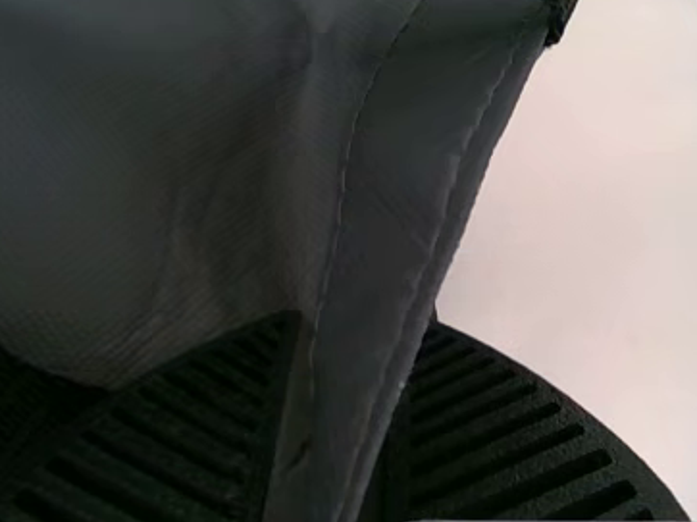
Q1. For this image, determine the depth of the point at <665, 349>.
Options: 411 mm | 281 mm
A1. 411 mm

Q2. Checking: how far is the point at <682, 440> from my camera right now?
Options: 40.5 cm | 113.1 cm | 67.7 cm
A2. 40.5 cm

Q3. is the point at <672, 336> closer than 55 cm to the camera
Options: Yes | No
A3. Yes

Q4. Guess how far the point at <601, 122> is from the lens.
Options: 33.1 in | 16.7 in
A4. 16.7 in

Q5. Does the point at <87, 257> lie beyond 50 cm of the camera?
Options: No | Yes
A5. No

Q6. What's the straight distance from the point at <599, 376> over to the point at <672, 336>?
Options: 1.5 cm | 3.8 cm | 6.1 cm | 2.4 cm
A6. 6.1 cm

